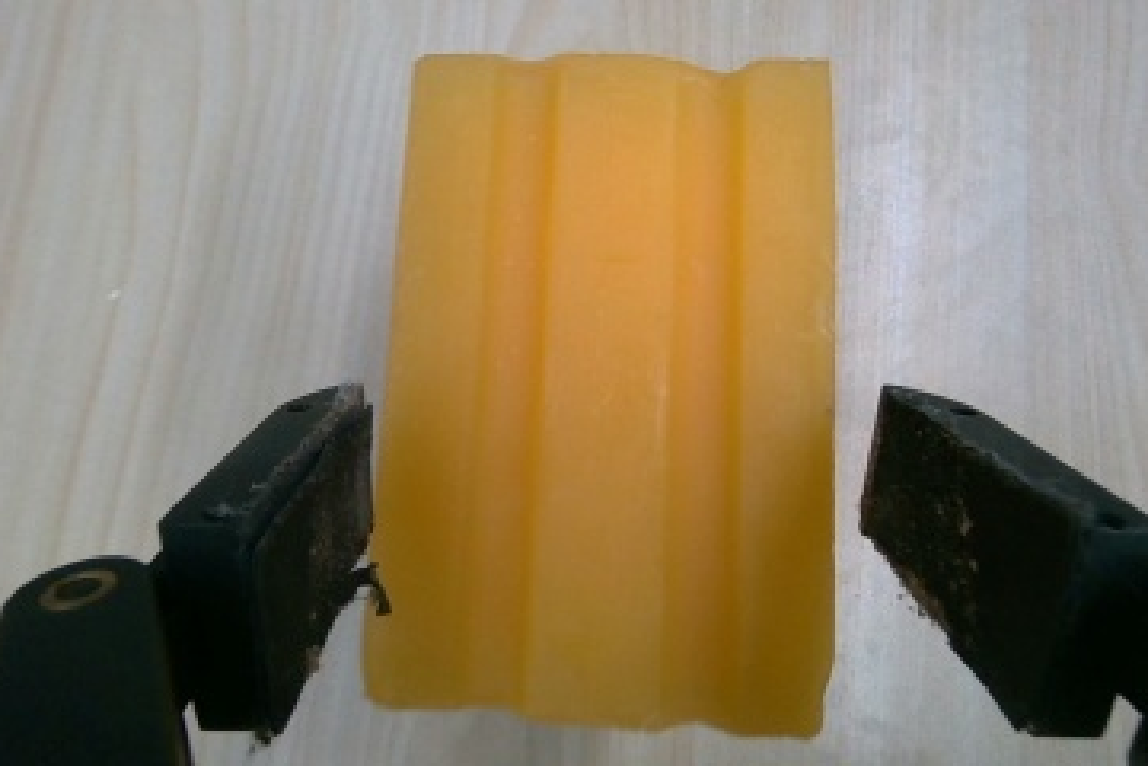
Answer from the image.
* **the orange ridged block width (real) (cm):** 7.0
* **distance from camera to the orange ridged block (cm):** 10.4
* **the orange ridged block long side (cm):** 10.5
